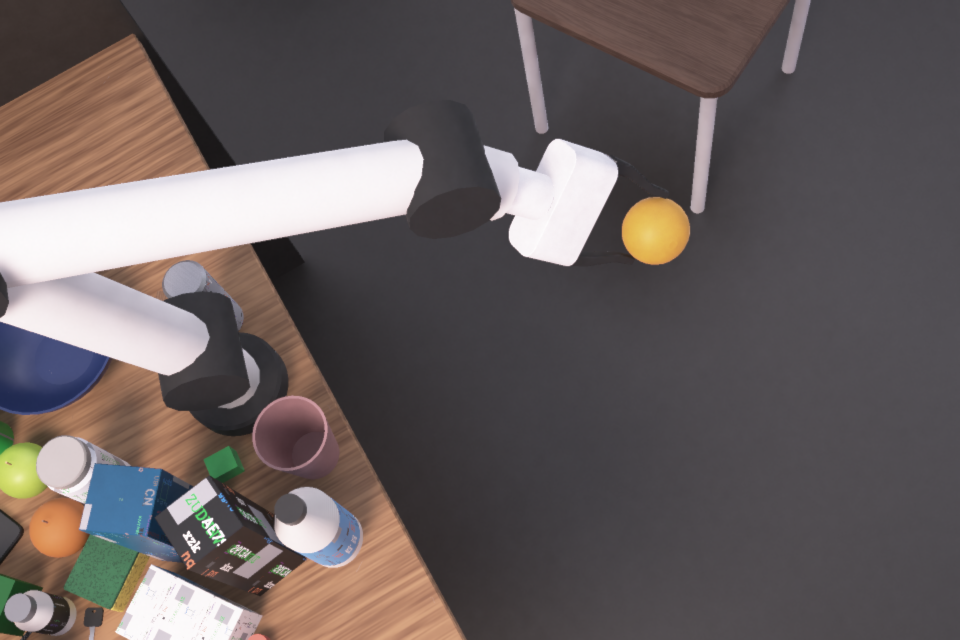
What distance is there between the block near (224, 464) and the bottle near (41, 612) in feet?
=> 0.8 ft
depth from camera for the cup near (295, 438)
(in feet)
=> 4.2 ft
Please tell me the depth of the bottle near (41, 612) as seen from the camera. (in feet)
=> 3.9 ft
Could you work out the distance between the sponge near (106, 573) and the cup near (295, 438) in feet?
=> 0.8 ft
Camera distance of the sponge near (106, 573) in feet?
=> 4.0 ft
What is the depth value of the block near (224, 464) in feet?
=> 4.2 ft
